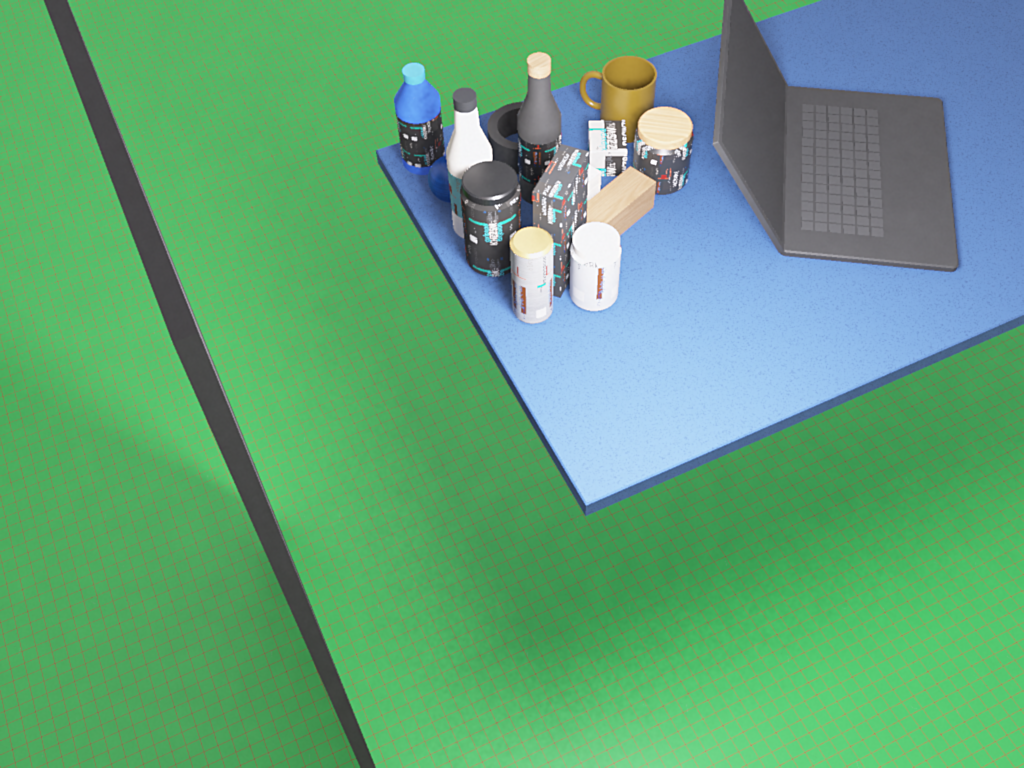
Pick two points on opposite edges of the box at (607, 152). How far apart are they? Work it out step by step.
Real size ~ 7.9 cm
Endpoints: (606, 121), (608, 175)
Size in the image = sqrt((608 - 606)**2 + (175 - 121)**2) = 54 px
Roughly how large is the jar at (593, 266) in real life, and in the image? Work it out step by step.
Real size ~ 11.6 cm
Endpoints: (591, 309), (597, 222)
Size in the image = sqrt((597 - 591)**2 + (309 - 222)**2) = 87 px
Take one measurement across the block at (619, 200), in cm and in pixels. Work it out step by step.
Real size ~ 6.3 cm
Endpoints: (607, 185), (636, 220)
Size in the image = sqrt((636 - 607)**2 + (220 - 185)**2) = 45 px
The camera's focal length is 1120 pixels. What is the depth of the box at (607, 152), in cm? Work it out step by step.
Depth = focal length * real size / size in the image = 1120 * 7.9 / 54 = 163.9 cm
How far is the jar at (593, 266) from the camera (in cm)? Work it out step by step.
Depth = focal length * real size / size in the image = 1120 * 11.6 / 87 = 149.3 cm
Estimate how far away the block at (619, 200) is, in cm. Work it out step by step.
Depth = focal length * real size / size in the image = 1120 * 6.3 / 45 = 156.8 cm
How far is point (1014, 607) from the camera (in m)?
2.17
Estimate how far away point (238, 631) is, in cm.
218.5
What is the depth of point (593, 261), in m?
1.41
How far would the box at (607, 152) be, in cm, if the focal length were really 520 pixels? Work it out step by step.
Depth = focal length * real size / size in the image = 520 * 7.9 / 54 = 76.1 cm
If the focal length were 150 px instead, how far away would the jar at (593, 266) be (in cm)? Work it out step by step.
Depth = focal length * real size / size in the image = 150 * 11.6 / 87 = 20.0 cm
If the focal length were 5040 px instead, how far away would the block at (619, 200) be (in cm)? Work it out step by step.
Depth = focal length * real size / size in the image = 5040 * 6.3 / 45 = 705.6 cm
